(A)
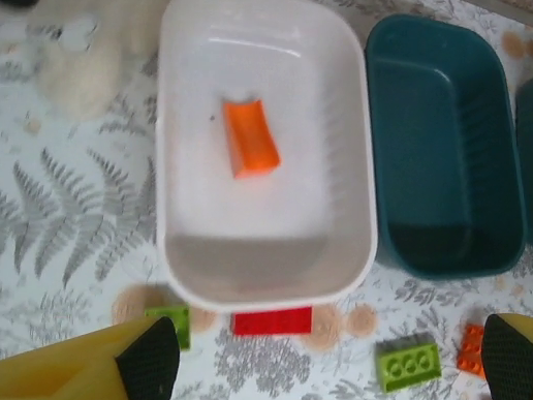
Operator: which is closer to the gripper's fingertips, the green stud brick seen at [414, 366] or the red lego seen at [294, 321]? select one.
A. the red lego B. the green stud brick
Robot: A.
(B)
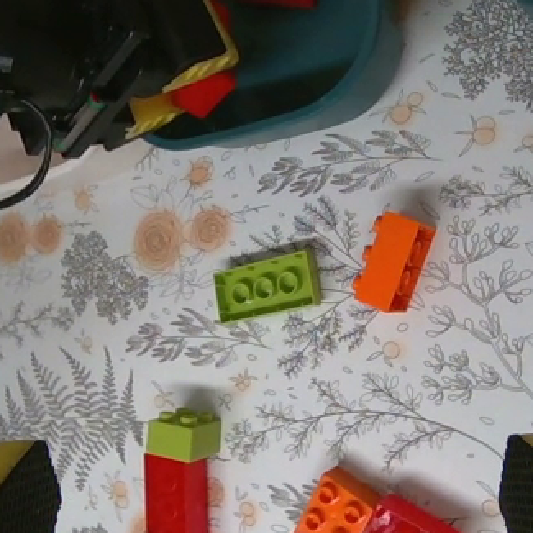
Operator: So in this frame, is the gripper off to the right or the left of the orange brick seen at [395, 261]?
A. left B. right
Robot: A.
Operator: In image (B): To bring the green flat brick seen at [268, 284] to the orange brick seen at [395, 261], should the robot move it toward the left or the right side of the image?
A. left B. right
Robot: B.
